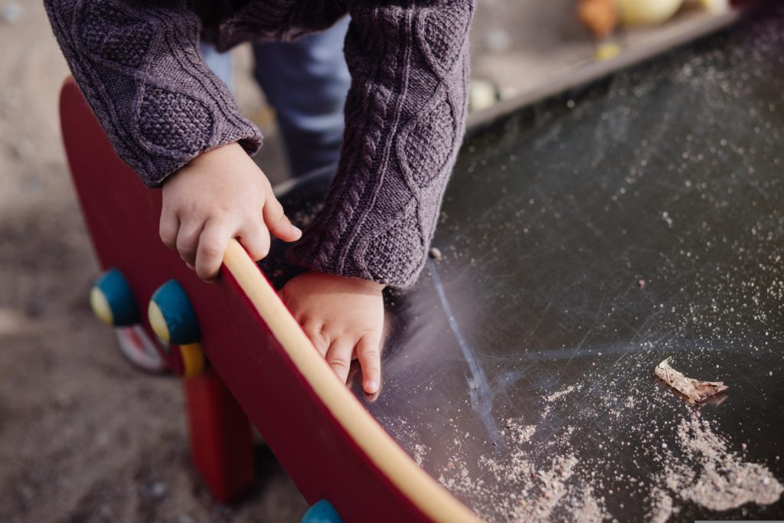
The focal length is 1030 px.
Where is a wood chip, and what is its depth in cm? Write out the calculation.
Pixel: (687, 384)
Edges: (654, 370), (717, 393)
Span in the image = sqrt((717 - 654)^2 + (393 - 370)^2) = 67 px
Actual span ≈ 3.4 cm
Distance from the camera = focal length * actual span / span in the image = 1030 * 3.4 / 67 = 52.3 cm
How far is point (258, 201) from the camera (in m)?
0.487
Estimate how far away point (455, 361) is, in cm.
54.5
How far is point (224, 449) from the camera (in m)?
0.681
